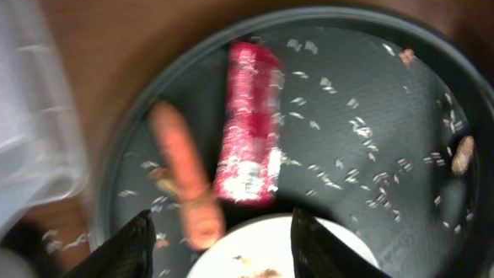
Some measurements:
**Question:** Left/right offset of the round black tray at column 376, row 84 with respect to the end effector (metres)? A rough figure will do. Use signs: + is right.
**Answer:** 0.13

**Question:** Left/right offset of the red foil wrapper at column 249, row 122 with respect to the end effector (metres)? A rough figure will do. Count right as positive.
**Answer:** 0.02

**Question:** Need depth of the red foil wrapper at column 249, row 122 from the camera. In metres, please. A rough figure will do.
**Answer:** 0.21

